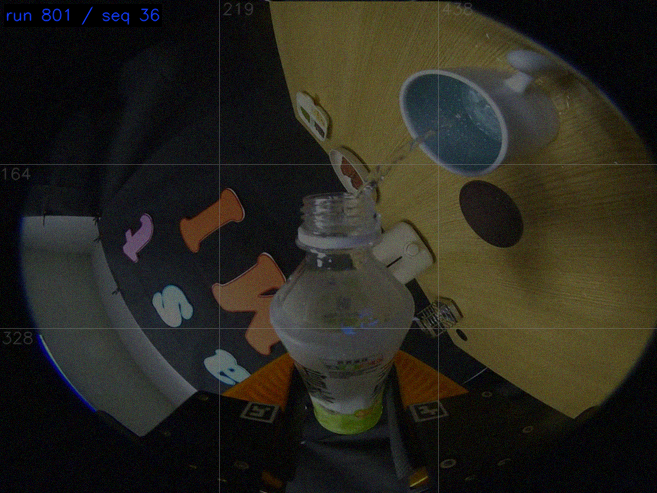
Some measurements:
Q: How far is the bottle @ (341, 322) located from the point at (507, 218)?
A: 23.1 centimetres
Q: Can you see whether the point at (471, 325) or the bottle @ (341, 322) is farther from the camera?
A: the point at (471, 325)
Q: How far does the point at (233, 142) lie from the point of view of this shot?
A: 74.0 centimetres
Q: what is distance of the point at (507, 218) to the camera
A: 18.7 centimetres
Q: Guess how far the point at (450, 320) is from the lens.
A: 44.4 centimetres
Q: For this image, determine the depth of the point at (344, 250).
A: 8.1 centimetres
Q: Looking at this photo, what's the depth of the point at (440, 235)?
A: 35.8 centimetres
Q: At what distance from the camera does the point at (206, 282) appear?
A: 75.1 centimetres
